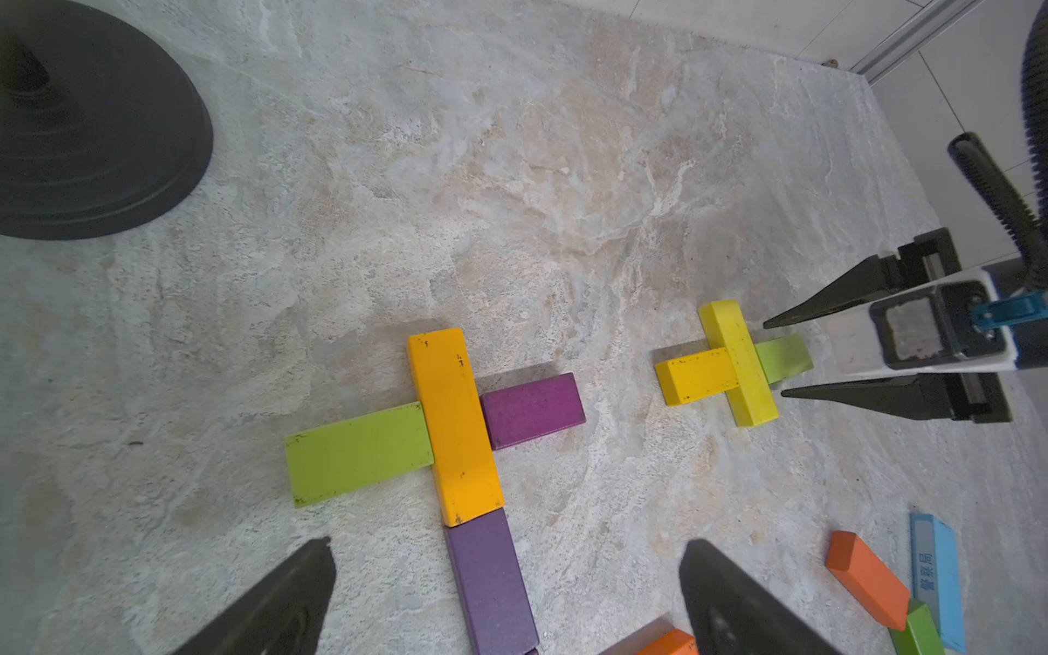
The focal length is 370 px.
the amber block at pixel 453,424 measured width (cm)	3
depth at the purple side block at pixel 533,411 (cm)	20
